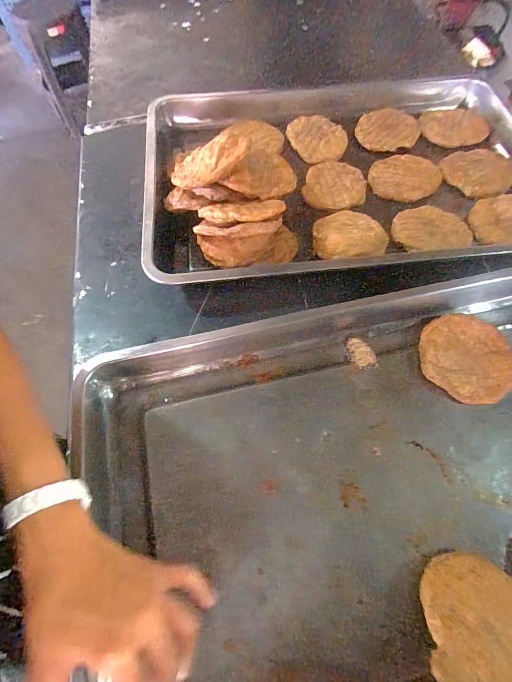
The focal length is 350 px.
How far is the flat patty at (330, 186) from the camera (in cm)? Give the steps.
Endpoints: (301, 187), (367, 187)
Actual span ≈ 10.1 cm
Span in the image = 367 - 301 = 66 px
Distance = focal length * actual span / span in the image = 350 * 10.1 / 66 = 53.6 cm
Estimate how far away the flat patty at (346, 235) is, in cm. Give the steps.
Endpoints: (312, 243), (388, 236)
Actual span ≈ 10.5 cm
Span in the image = sqrt((388 - 312)^2 + (243 - 236)^2) = 76 px
Distance = focal length * actual span / span in the image = 350 * 10.5 / 76 = 48.4 cm
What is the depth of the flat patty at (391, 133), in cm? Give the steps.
Endpoints: (354, 130), (420, 130)
Actual span ≈ 11.3 cm
Span in the image = 420 - 354 = 66 px
Distance = focal length * actual span / span in the image = 350 * 11.3 / 66 = 59.9 cm
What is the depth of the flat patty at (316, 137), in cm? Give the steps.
Endpoints: (286, 138), (348, 138)
Actual span ≈ 10.4 cm
Span in the image = 348 - 286 = 62 px
Distance = focal length * actual span / span in the image = 350 * 10.4 / 62 = 58.7 cm
